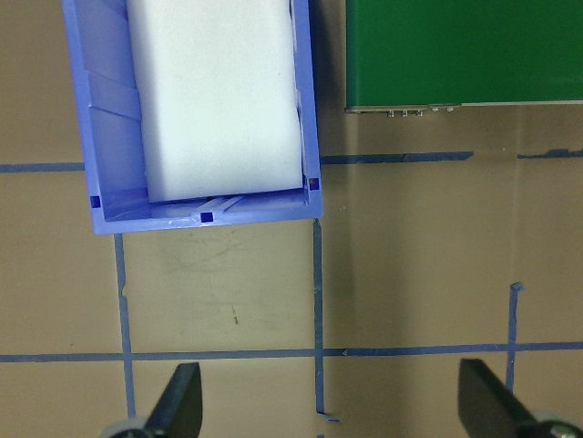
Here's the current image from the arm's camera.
1. between the surface at (522, 410) and the surface at (100, 78) which is further from camera
the surface at (100, 78)
2. Is the surface at (302, 115) further back in the scene than the surface at (124, 36)? (Y/N)
N
3. Find the depth of the surface at (367, 318).
~20.9 in
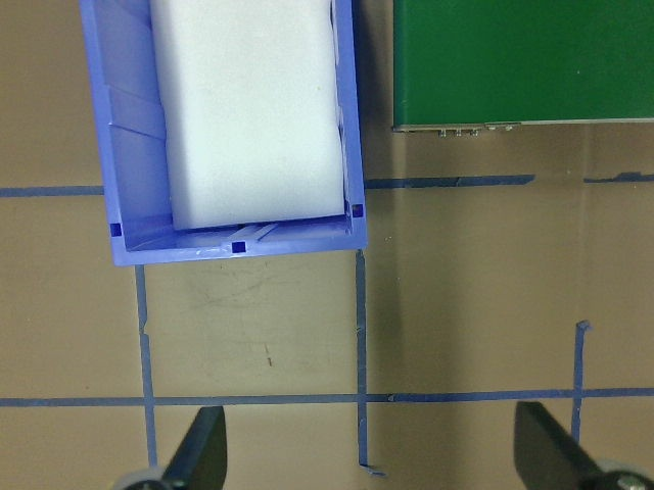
4. Find the depth of the surface at (392, 320).
~20.8 in
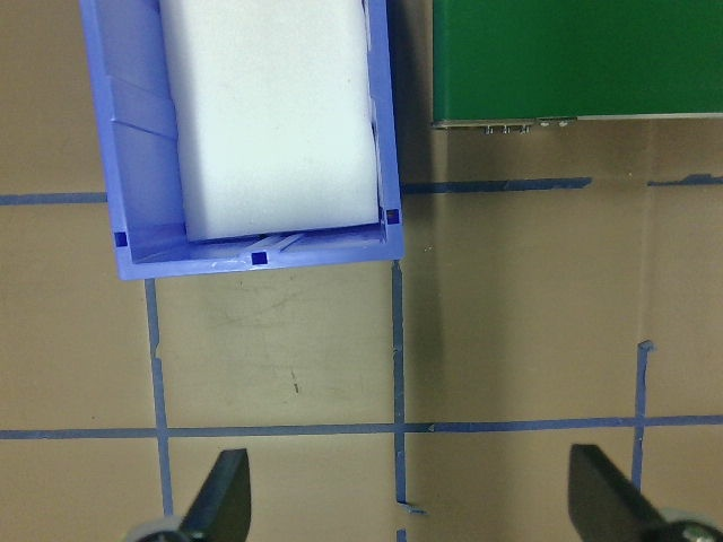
5. Find the depth of the surface at (521, 61).
~16.3 in
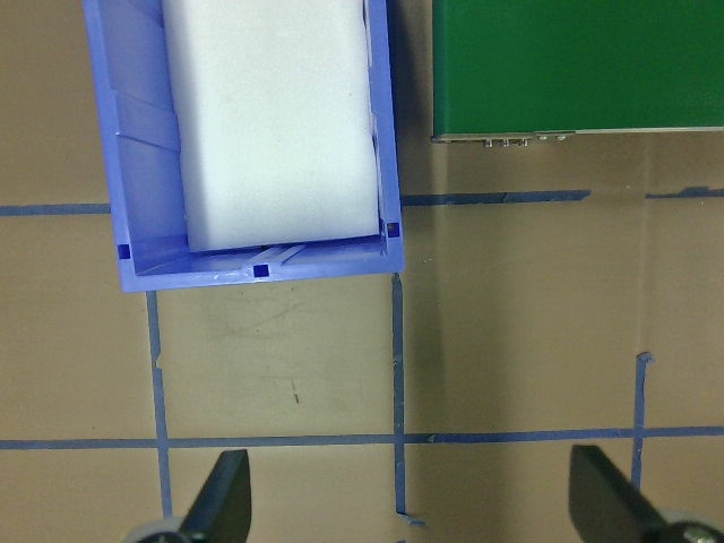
6. Find the depth of the surface at (401, 246).
~14.6 in
